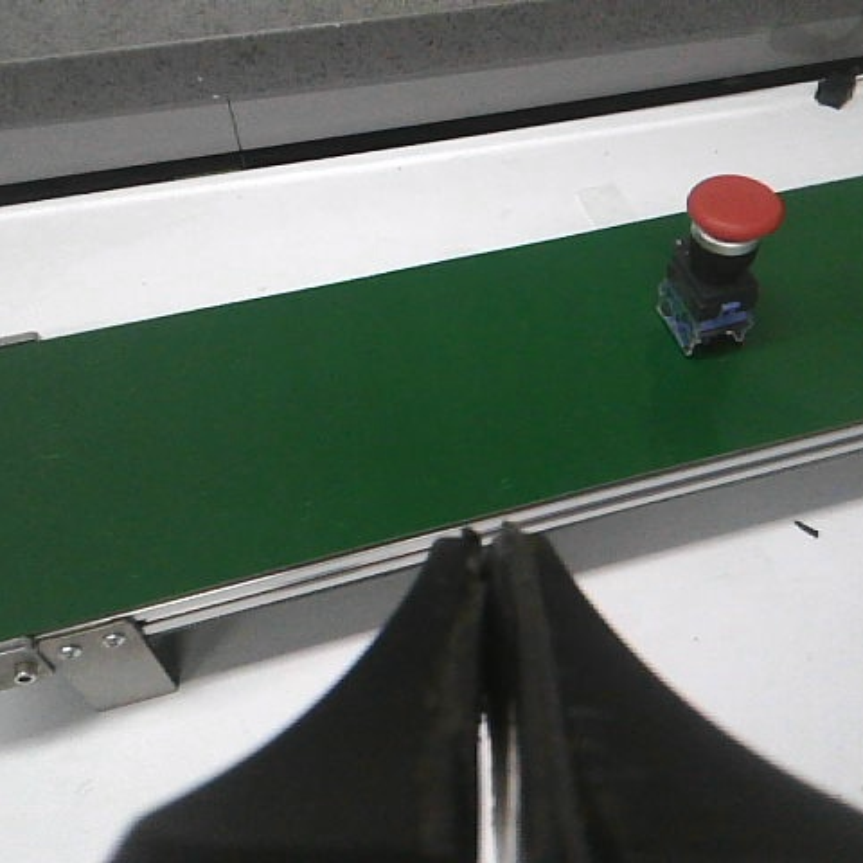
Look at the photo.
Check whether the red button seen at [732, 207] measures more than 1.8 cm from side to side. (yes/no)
Yes
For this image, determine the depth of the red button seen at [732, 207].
13.7 in
